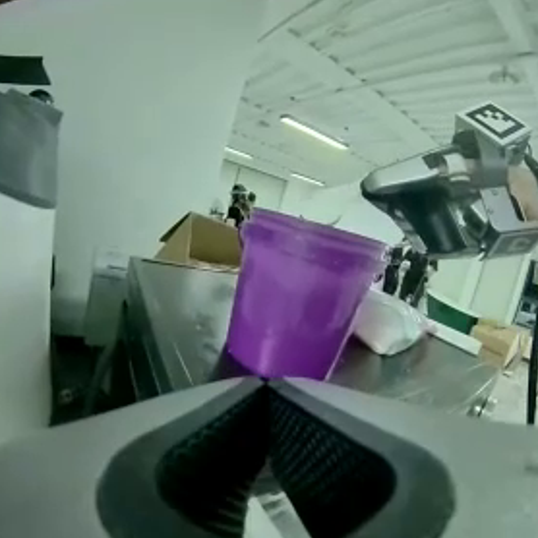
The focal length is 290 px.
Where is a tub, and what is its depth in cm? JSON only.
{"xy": [300, 298], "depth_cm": 26.9}
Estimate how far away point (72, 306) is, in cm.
139.6
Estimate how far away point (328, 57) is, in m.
2.443
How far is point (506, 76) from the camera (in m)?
1.532
